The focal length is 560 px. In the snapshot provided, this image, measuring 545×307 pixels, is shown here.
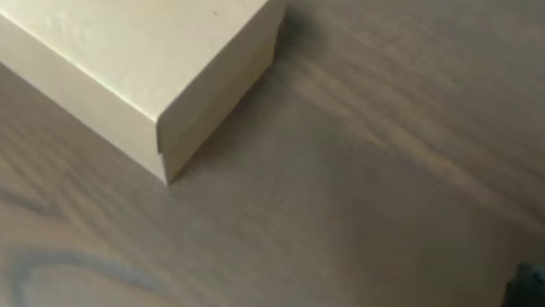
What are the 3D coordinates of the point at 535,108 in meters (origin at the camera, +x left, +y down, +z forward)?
(-0.207, -0.036, 0.454)

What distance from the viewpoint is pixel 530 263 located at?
39.8 centimetres

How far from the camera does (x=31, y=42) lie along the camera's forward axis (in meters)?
0.327

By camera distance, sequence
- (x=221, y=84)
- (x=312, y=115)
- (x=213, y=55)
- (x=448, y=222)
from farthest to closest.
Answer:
1. (x=312, y=115)
2. (x=448, y=222)
3. (x=221, y=84)
4. (x=213, y=55)

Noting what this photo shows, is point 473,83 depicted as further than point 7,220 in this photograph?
Yes

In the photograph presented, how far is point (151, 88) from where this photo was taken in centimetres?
31.0

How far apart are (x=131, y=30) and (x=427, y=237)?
0.243 metres

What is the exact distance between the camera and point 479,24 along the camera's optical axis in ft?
1.597

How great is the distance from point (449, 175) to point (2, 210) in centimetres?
32.0

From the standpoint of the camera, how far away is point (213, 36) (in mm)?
329

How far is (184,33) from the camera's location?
328mm

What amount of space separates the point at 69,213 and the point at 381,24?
0.295 m

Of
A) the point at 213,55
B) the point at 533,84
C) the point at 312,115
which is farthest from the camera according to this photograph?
the point at 533,84

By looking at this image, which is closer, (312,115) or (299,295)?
(299,295)

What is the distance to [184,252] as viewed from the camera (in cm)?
37.7

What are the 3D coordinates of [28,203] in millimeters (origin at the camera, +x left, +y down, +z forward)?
(170, 35, 379)

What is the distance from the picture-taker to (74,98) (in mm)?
372

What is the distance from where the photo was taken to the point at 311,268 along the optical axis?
15.01 inches

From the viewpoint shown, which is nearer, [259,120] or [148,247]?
[148,247]

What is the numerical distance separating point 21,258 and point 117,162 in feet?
0.296

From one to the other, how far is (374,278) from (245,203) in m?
0.099

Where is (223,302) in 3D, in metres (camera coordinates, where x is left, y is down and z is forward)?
(0.032, 0.095, 0.365)

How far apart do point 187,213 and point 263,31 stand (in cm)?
13.5
